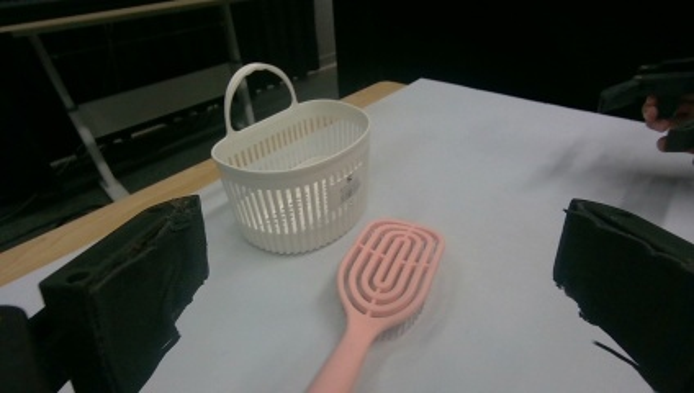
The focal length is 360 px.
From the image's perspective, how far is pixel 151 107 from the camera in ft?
5.399

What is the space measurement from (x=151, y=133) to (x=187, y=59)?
69.5cm

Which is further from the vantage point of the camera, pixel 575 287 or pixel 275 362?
pixel 275 362

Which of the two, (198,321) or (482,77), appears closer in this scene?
(198,321)

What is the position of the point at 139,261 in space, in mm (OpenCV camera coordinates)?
(-38, 12, 65)

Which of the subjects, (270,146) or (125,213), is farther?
(125,213)

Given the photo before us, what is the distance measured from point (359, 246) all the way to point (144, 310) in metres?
0.241

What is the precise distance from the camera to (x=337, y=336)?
27.6 cm

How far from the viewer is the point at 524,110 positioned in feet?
1.956

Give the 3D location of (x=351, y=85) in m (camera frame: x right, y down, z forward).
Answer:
(0.016, -0.473, 1.514)

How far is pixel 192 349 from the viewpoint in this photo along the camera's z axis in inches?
10.72

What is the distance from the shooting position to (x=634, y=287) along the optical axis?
69mm

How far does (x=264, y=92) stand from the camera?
8.544ft

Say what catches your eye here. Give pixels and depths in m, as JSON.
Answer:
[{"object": "hairbrush", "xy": [385, 287], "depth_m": 0.273}]

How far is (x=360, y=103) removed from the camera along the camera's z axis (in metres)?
0.716

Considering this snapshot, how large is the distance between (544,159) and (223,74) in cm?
174.6

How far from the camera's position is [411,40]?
115.8 centimetres

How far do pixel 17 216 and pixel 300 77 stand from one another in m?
1.782
